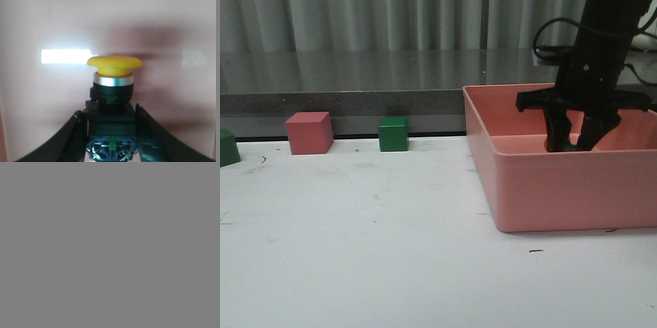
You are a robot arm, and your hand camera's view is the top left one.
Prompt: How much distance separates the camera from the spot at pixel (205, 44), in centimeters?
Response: 15.5 centimeters, roughly.

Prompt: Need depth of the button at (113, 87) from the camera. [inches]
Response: It's 4.0 inches away.

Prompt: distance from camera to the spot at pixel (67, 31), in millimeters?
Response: It's 156 millimeters away.

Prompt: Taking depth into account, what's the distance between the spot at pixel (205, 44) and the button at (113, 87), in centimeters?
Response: ~10.8 centimeters

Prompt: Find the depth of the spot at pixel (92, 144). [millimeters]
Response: 107 millimeters or so.

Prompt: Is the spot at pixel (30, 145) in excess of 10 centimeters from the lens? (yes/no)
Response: yes

